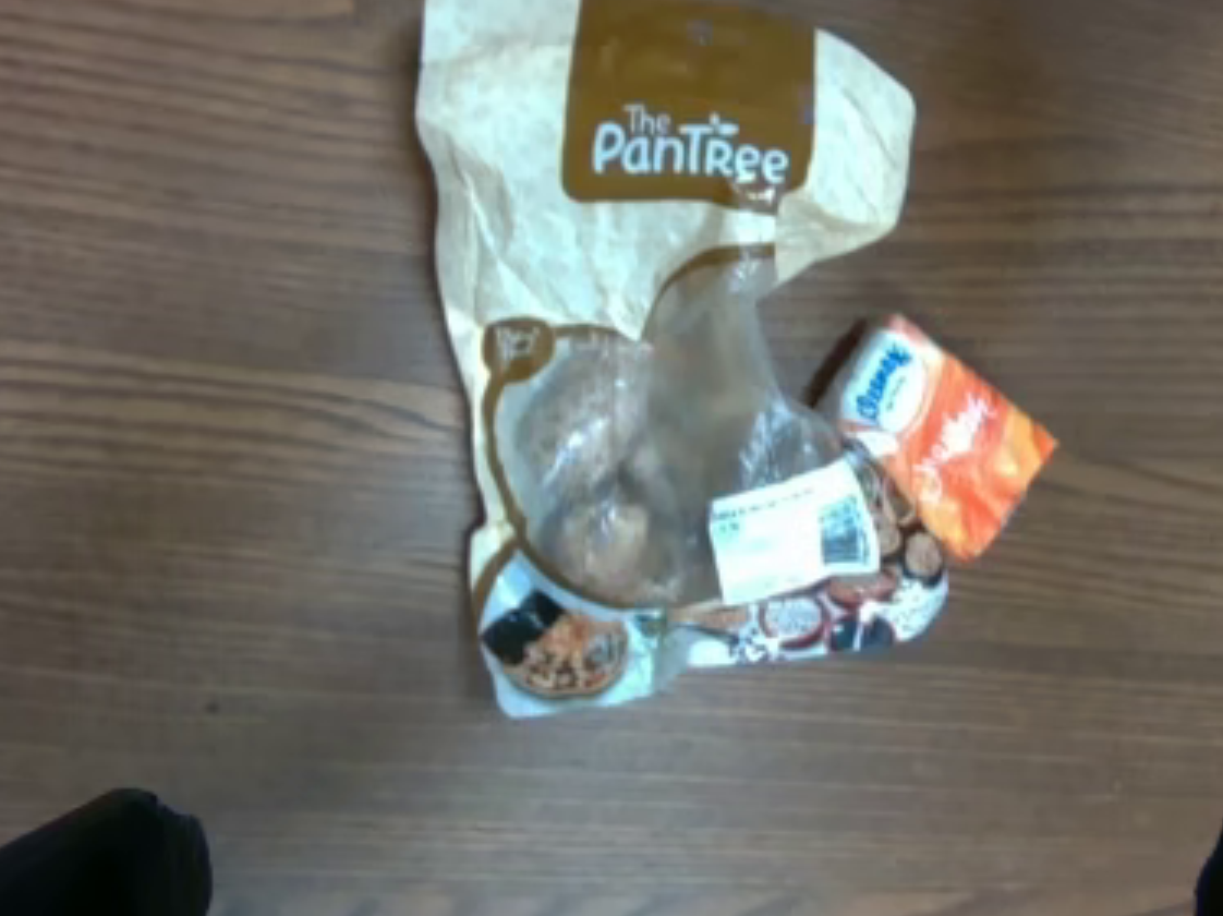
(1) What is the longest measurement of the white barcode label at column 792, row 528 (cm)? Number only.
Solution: 4.6
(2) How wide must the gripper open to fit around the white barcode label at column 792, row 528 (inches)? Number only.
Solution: 1.2
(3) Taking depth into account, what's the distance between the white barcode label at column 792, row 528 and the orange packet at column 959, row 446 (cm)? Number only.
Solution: 7.7
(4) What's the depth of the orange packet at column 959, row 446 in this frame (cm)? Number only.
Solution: 35.0
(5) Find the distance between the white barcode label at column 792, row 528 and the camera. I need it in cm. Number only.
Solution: 30.8
